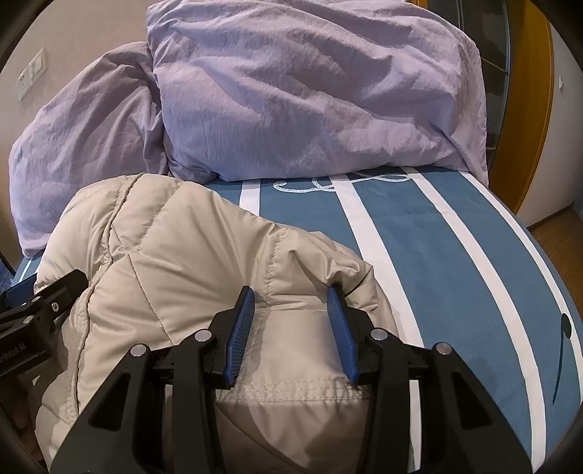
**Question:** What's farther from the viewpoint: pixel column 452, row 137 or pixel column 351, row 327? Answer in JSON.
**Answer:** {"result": "pixel column 452, row 137"}

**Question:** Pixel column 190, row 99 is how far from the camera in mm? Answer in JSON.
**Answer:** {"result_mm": 240}

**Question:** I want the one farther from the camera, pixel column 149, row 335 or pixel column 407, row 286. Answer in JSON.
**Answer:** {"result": "pixel column 407, row 286"}

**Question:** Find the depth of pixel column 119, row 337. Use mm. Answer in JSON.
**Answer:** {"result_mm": 80}

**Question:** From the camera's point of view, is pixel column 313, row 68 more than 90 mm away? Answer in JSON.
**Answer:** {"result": true}

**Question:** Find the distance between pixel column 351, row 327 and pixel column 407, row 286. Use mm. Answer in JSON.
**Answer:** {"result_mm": 132}

